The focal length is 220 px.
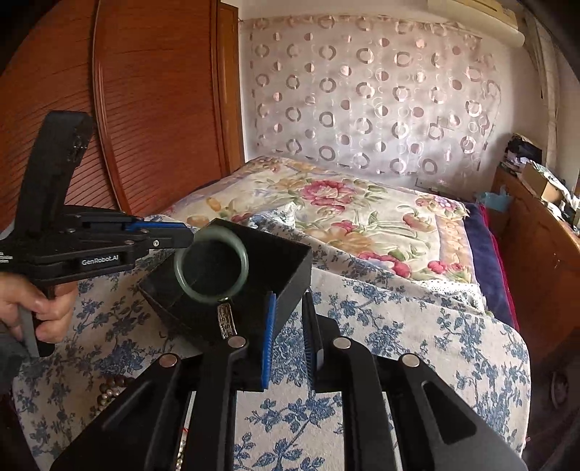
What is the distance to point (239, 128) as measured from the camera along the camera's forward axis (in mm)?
2039

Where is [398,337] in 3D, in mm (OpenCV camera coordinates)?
(110, 93, 190)

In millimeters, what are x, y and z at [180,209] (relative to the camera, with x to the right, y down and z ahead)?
(-449, -145, 841)

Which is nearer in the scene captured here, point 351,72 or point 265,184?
point 265,184

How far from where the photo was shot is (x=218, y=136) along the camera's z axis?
1.184 metres

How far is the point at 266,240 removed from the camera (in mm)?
236

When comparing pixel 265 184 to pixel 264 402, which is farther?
pixel 265 184

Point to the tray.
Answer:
[286, 268]

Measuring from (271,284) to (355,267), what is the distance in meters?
0.243

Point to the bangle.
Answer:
[211,263]

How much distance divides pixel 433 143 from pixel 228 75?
1919 millimetres

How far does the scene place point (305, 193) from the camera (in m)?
1.091

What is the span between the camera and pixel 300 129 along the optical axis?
1887 millimetres

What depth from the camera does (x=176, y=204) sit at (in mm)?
882

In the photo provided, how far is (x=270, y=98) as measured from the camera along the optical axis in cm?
180.3

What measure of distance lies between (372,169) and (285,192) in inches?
44.62

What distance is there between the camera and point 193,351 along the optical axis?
0.185 meters

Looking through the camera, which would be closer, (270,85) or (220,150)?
(220,150)

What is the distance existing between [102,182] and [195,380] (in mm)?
981
